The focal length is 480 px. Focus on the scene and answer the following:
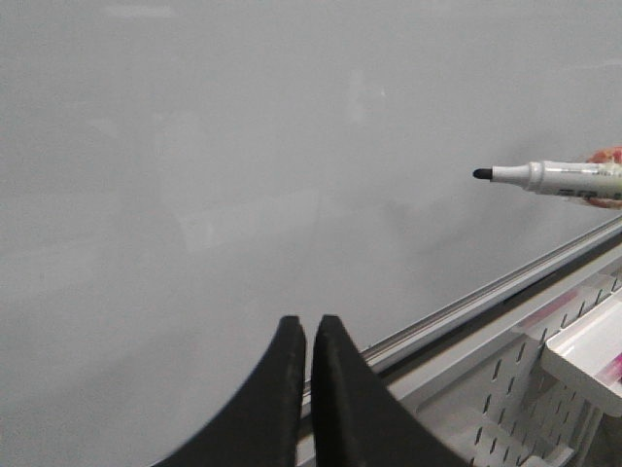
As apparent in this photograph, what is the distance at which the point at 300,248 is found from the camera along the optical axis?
8.39 inches

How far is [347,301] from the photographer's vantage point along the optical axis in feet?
0.808

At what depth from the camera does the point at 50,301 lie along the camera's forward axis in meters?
0.153

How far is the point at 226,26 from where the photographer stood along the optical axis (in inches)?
6.18

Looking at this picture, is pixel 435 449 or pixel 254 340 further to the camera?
pixel 254 340

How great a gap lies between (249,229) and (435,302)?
159 millimetres

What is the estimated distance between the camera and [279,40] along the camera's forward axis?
171 millimetres

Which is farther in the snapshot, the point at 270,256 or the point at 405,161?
the point at 405,161

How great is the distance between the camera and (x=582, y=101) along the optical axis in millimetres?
338

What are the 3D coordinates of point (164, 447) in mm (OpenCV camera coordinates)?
(-62, 99, 205)

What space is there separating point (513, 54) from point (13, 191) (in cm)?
24.5

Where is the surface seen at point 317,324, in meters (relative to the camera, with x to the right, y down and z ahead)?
(0.001, 0.024, 0.106)

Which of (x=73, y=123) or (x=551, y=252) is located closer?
(x=73, y=123)

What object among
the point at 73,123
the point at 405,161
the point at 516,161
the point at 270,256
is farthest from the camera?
the point at 516,161

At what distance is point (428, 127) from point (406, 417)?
7.28 inches

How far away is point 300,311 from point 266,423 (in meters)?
0.157

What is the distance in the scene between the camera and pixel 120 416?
18.6 centimetres

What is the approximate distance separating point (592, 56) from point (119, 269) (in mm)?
326

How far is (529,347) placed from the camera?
1.563ft

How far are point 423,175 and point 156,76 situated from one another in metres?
0.148

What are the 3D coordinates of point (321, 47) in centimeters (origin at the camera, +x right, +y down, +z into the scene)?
(0.4, -6.3, 18.3)

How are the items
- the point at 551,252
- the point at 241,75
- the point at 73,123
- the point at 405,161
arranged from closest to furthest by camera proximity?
the point at 73,123
the point at 241,75
the point at 405,161
the point at 551,252

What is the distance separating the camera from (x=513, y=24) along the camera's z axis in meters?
0.253
